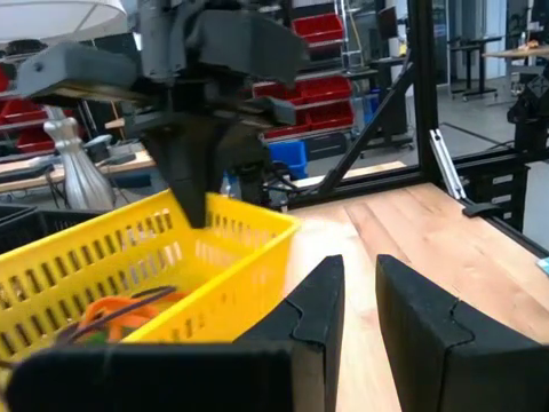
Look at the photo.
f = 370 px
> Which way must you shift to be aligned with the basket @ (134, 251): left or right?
Looks like left.
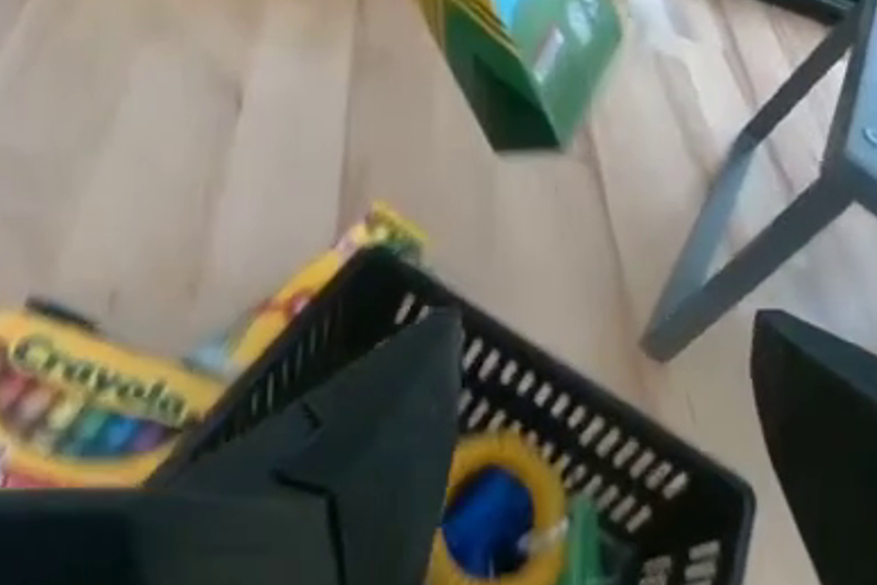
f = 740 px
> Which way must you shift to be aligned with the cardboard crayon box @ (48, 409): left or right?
Looks like left.
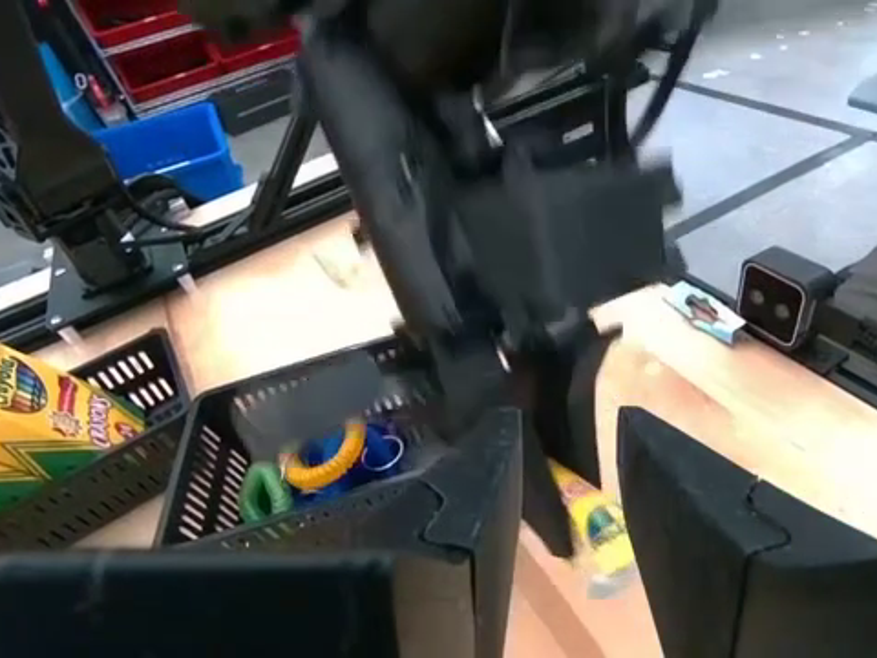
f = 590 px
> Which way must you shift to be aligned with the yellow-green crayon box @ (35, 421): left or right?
Looks like left.
